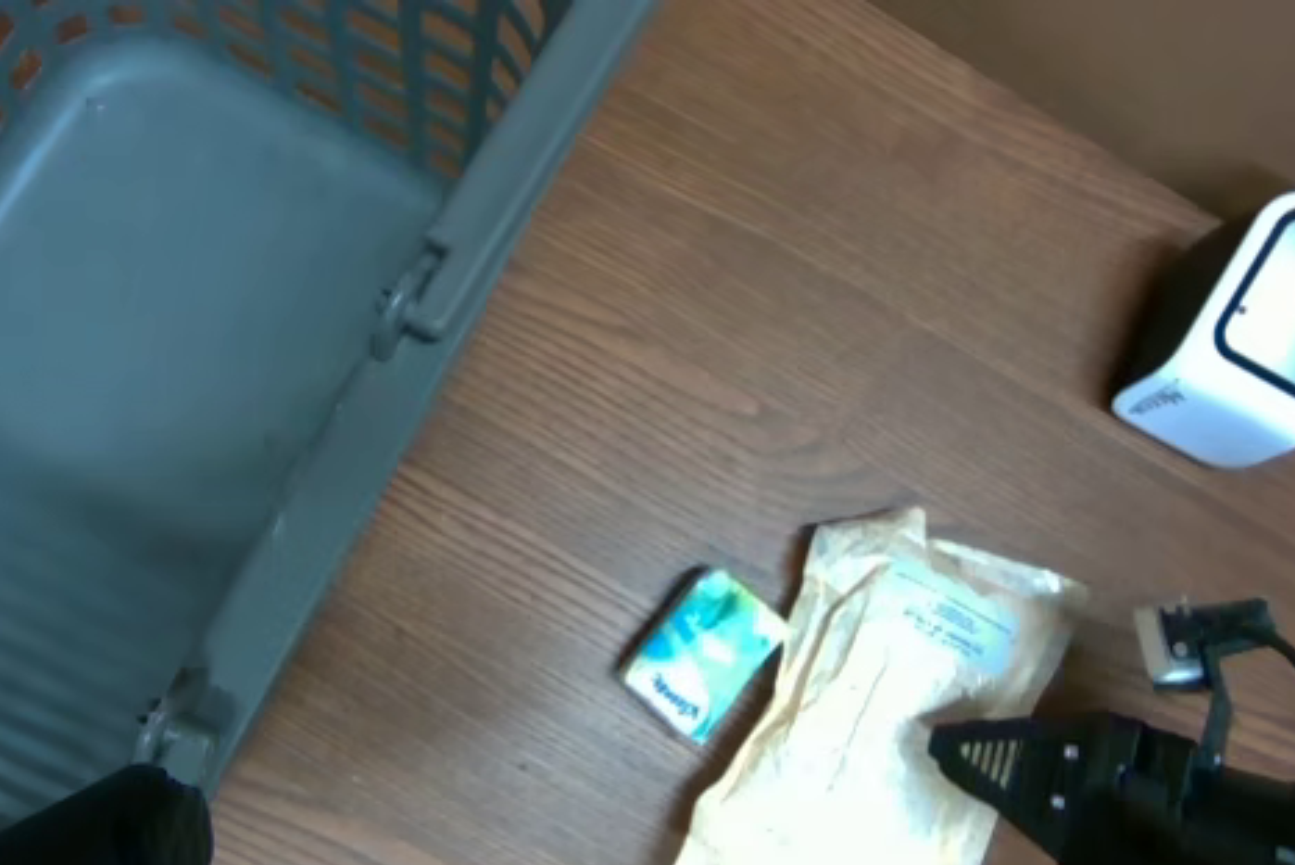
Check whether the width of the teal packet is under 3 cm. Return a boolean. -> false
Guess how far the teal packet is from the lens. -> about 44.0 cm
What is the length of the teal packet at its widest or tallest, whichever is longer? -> about 7.4 cm
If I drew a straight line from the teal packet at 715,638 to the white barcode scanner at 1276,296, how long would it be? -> about 33.8 cm
